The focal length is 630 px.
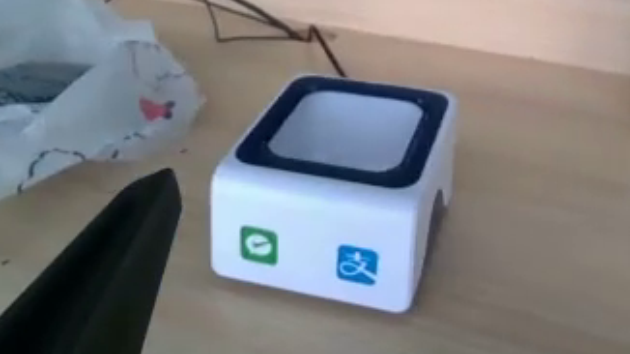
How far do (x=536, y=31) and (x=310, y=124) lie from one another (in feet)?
1.232

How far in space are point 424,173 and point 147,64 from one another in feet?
0.734

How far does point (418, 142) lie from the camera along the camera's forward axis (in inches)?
11.76

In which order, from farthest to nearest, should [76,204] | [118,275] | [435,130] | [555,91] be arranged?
[555,91] > [76,204] > [435,130] > [118,275]

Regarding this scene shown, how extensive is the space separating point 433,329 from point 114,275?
0.211 metres

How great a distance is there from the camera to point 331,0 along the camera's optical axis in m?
0.699

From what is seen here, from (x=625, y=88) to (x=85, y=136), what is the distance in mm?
444

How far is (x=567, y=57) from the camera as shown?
1.967ft

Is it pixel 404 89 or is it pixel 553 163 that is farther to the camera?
pixel 553 163

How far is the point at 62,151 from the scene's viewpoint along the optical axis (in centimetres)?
35.9

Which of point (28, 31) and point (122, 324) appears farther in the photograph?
point (28, 31)

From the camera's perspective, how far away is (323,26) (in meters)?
0.713

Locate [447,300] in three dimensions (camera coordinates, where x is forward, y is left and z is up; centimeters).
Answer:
(29.6, -6.3, -5.9)

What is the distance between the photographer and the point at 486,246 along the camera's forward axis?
335 millimetres

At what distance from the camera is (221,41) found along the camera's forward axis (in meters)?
0.658

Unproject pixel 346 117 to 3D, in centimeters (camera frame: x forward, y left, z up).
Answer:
(32.9, -1.7, 3.0)

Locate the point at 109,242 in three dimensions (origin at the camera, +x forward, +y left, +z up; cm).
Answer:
(9.8, 3.0, -1.0)

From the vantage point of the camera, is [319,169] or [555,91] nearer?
[319,169]

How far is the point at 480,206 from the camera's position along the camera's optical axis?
0.373 metres

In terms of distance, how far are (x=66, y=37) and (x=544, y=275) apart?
18.96 inches

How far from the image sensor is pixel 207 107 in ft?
1.678

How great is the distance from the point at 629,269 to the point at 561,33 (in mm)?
344

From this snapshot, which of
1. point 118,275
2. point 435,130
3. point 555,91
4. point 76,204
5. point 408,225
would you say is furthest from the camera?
point 555,91
